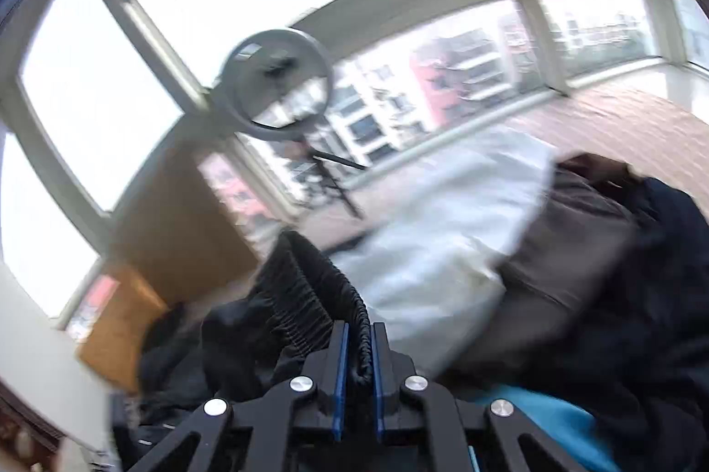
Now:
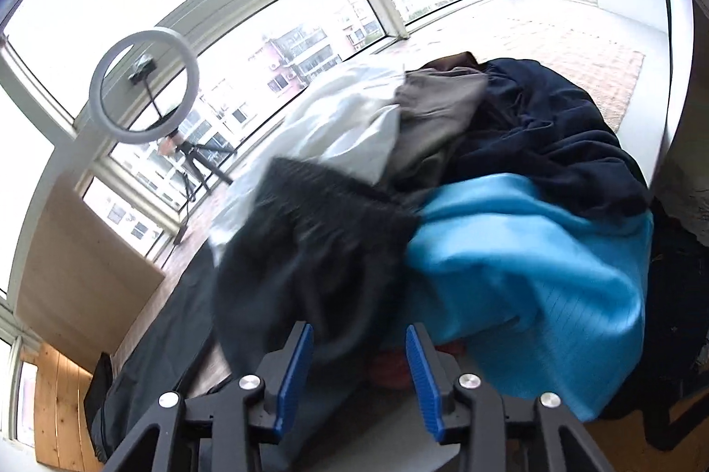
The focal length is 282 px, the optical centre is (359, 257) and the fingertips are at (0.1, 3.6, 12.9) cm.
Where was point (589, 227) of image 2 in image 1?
out of view
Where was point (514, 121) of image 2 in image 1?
[635, 301]
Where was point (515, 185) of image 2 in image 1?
[566, 422]
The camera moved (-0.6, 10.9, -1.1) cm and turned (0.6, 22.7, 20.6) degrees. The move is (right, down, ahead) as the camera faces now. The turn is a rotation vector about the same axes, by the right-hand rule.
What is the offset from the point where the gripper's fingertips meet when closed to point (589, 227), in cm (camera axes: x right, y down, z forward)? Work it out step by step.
Match in image 1: out of view, so can't triangulate
Estimated depth: about 15.8 cm
Right of the camera: about 17.2 cm
Down from the camera: about -2.2 cm
From the fingertips = (right, down, depth) - fingertips = (17.2, -2.2, 15.8) - (0.1, 3.6, 12.9) = (17.1, -5.8, 2.9) cm
Between the fingers? no
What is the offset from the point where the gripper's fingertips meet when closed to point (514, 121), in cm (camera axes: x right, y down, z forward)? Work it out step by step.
Match in image 1: (635, 301)
Lens distortion: too large to triangulate
Estimated depth: about 23.0 cm
Right of the camera: about 15.7 cm
Down from the camera: about -13.8 cm
From the fingertips = (right, down, depth) - fingertips = (15.7, -13.8, 23.0) - (0.1, 3.6, 12.9) = (15.6, -17.4, 10.1) cm
Between the fingers? no
